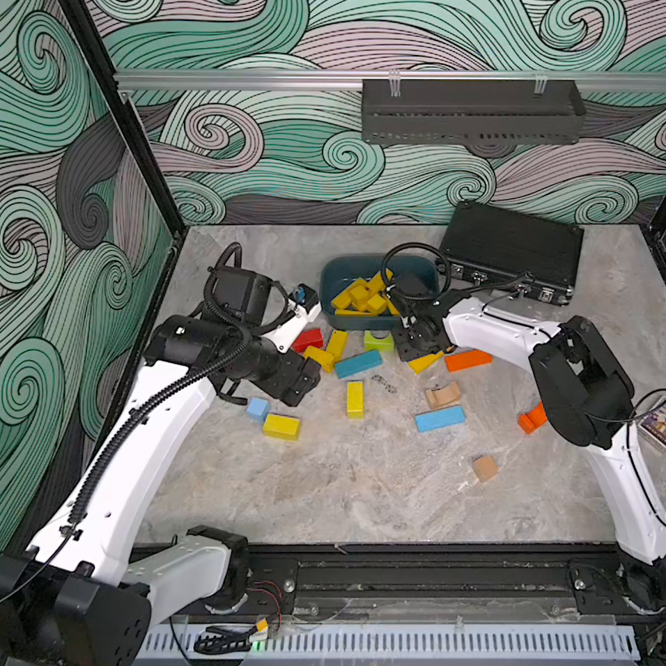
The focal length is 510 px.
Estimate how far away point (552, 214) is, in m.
1.259
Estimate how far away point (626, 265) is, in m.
1.170
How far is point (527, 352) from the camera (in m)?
0.604
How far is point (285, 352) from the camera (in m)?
0.672
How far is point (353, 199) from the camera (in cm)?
121.6
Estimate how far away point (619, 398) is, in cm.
59.2
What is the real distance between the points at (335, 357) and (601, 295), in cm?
59.0
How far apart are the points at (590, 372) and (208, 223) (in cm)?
99.6
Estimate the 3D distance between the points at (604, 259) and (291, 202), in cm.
75.3
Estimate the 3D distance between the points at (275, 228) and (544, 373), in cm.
84.8
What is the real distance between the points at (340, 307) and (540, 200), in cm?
55.3
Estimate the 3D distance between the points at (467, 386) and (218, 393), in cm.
55.4
